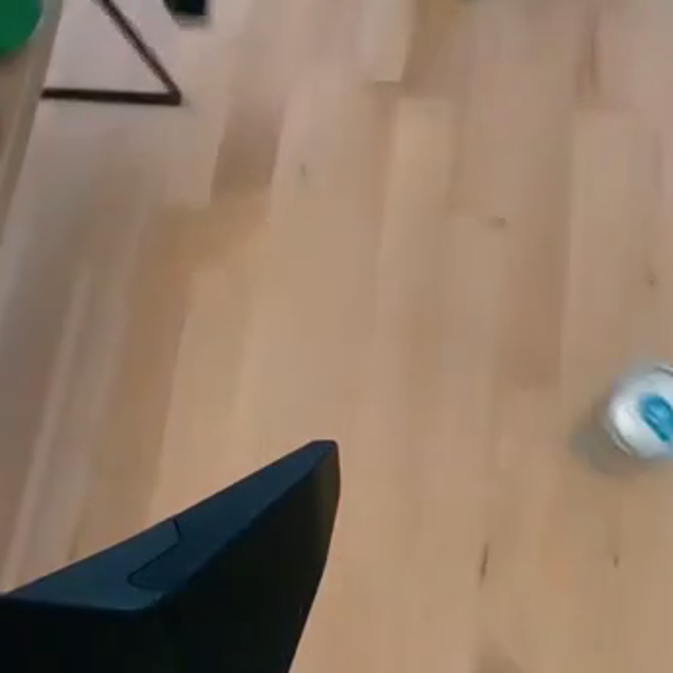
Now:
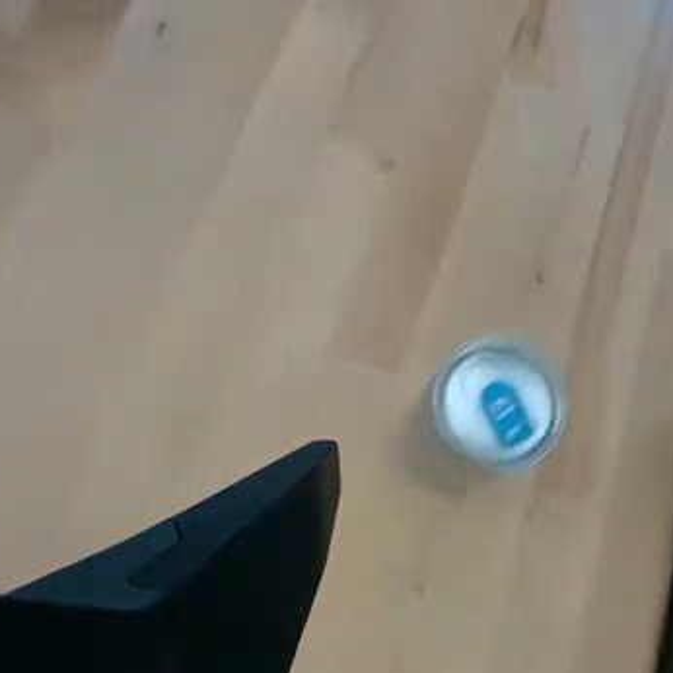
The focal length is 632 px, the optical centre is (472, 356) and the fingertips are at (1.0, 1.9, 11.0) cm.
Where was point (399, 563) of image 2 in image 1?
[595, 542]
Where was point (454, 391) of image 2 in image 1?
[618, 411]
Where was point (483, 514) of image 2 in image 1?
[656, 489]
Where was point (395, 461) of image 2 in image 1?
[575, 463]
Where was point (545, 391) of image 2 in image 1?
out of view
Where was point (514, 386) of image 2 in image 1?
[662, 394]
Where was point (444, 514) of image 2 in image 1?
[624, 497]
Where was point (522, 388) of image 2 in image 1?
[668, 394]
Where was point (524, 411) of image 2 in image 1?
out of view
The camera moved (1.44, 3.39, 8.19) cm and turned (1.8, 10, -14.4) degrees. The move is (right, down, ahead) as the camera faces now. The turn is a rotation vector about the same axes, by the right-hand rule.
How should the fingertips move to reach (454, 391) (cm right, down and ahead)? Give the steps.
Same point in image 1: (618, 411)
Lens distortion: small
Corrected for the turn = (618, 411) rotated by (-1.8, -10, 14.4) degrees = (486, 450)
Disparity in y = 450 - 391 = 59 px
Pixels from centre = 450 - 356 = 94 px
Depth = (focal length · move down - pixels from centre · move ahead) / disparity = (632 · 3.39 - 94 · 8.19) / 59 = (2142.48 - 769.86) / 59 = 1372.62 / 59 = 23.3 cm
Right of the camera = (x - centre x) · depth / focal length = (454 - 472) · 23.3 / 632 = -0.7 cm
Down from the camera = (y - centre y) · depth / focal length = (391 - 356) · 23.3 / 632 = 1.3 cm
From the fingertips = (right, down, depth) - fingertips = (-0.7, 1.3, 23.3) - (1.0, 1.9, 11.0) = (-1.7, -0.6, 12.3) cm
Would the fingertips close on that exact spot? no
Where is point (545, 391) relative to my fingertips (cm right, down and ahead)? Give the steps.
Same point in image 1: out of view, so can't triangulate
Depth by eye ≈ 24.6 cm
Right of the camera = (x - centre x) · depth / focal length = (545 - 472) · 24.6 / 632 = 2.8 cm
Down from the camera = (y - centre y) · depth / focal length = (391 - 356) · 24.6 / 632 = 1.4 cm
From the fingertips = (right, down, depth) - fingertips = (2.8, 1.4, 24.6) - (1.0, 1.9, 11.0) = (1.8, -0.5, 13.6) cm
Would the fingertips close on that exact spot? no
